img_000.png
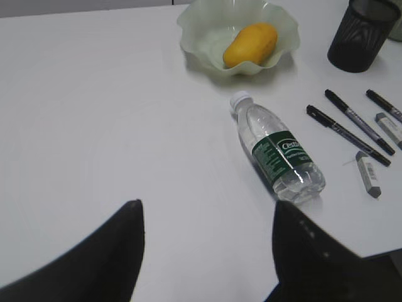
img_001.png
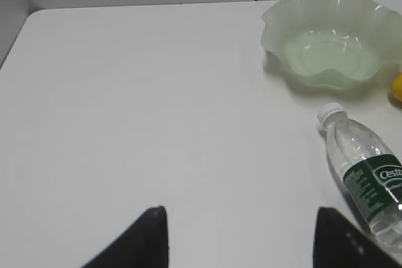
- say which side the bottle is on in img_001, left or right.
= right
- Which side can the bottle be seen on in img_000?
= right
